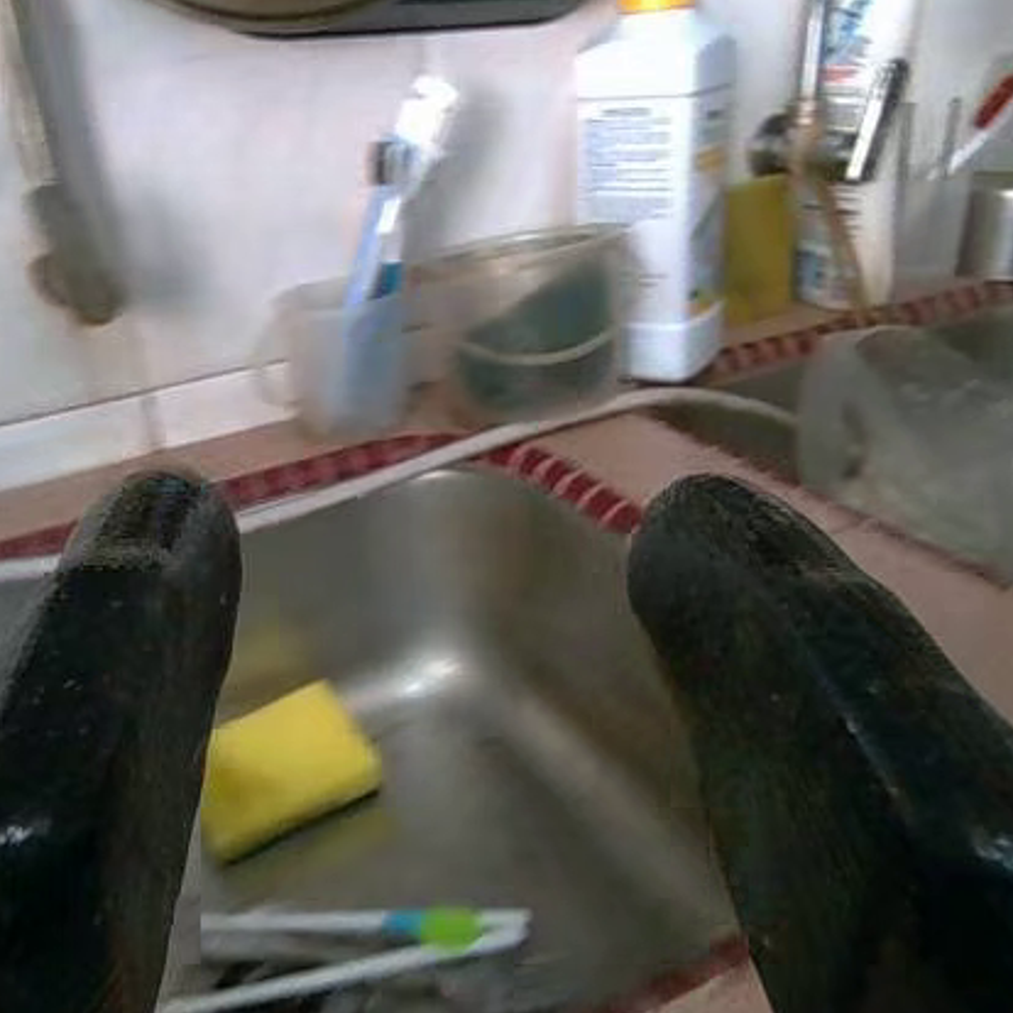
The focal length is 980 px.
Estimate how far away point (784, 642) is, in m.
0.073
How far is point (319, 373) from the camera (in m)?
0.530
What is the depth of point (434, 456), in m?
0.515
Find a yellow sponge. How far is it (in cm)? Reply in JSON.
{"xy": [289, 764], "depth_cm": 50.1}
